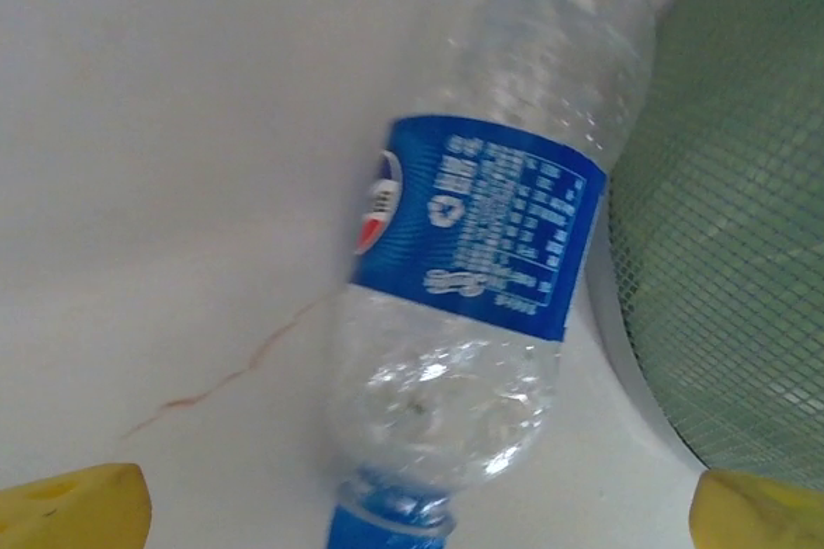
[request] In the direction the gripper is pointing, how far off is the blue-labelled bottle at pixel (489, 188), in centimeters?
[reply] 4.9 cm
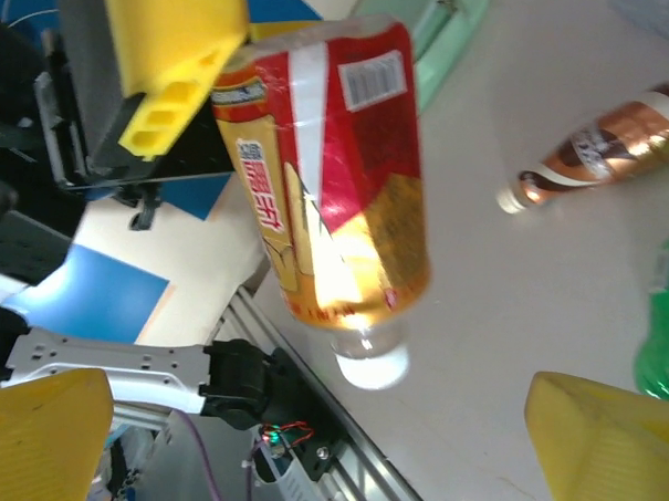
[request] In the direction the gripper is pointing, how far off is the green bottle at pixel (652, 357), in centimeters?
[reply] 14.3 cm
